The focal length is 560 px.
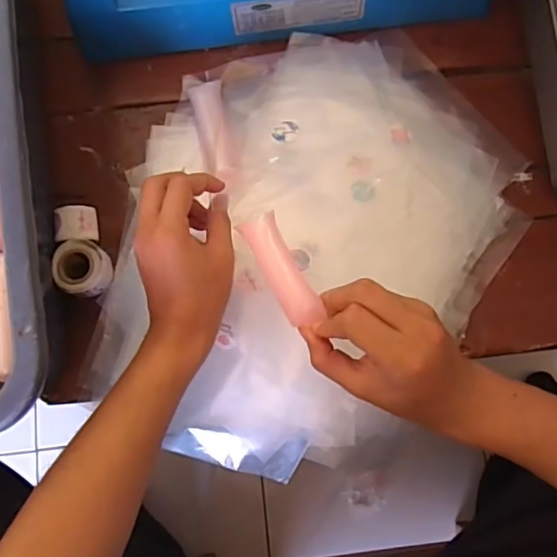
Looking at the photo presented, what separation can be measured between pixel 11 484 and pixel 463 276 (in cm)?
41.3

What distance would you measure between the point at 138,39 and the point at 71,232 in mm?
201

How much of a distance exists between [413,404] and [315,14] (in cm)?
37.9

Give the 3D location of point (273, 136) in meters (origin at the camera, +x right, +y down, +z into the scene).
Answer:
(-0.005, -0.127, 0.499)

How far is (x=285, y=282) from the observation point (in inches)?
15.42

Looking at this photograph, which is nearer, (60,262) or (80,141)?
(60,262)

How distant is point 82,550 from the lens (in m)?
0.347

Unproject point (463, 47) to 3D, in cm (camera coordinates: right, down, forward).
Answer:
(18.6, -23.2, 55.8)

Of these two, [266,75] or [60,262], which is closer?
[60,262]

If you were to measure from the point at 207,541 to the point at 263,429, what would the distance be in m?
0.385

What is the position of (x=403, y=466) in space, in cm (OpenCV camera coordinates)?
(16.8, 25.3, 74.9)

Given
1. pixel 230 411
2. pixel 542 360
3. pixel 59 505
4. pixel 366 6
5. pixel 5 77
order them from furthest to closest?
pixel 542 360
pixel 366 6
pixel 230 411
pixel 5 77
pixel 59 505

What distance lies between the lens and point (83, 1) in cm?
48.8

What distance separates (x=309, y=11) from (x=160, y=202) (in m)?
0.257

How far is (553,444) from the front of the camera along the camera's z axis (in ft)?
1.147

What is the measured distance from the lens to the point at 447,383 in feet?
1.143

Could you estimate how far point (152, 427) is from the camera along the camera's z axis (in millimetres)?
387

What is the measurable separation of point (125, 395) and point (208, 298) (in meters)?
0.089

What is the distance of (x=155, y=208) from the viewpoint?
40.8 centimetres

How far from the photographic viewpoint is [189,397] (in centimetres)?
46.4

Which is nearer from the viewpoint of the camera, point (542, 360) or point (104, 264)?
point (104, 264)

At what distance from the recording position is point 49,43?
0.564 meters

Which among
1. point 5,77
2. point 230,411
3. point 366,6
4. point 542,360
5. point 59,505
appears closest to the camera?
point 59,505
